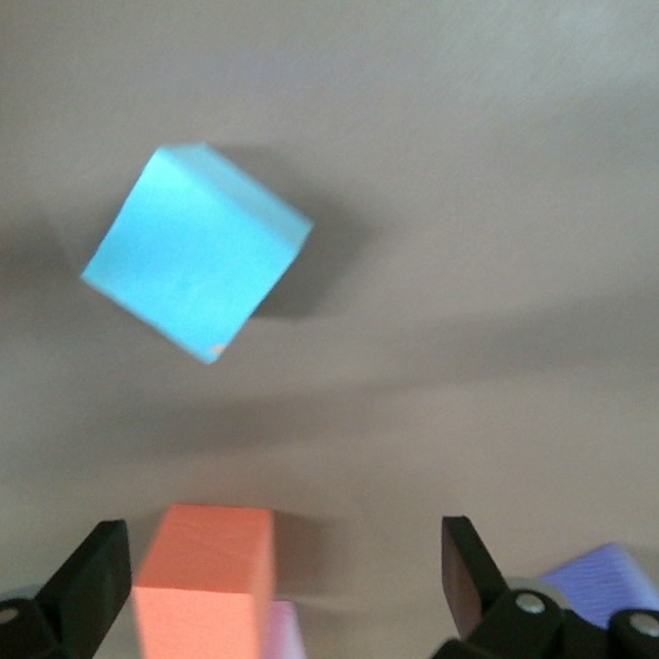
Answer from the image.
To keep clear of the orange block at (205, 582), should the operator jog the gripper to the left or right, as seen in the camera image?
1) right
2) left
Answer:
1) right
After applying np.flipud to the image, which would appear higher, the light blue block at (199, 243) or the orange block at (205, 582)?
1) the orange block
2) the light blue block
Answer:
1) the orange block
